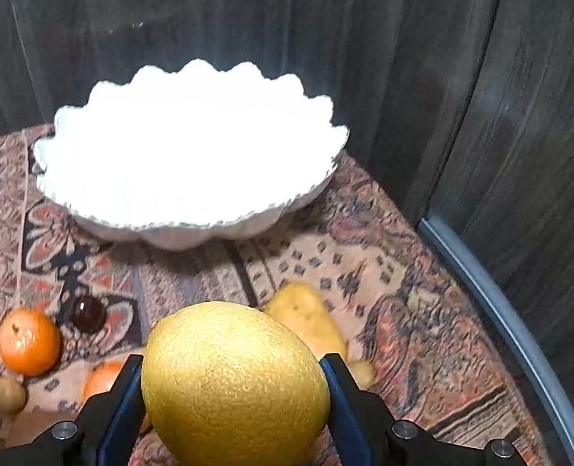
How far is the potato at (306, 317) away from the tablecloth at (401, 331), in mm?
approximately 70mm
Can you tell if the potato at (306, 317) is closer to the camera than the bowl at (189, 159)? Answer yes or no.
yes
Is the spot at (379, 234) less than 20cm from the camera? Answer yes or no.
no
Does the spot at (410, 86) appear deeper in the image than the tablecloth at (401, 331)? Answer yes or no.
yes
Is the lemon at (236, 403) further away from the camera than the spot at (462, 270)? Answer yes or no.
no
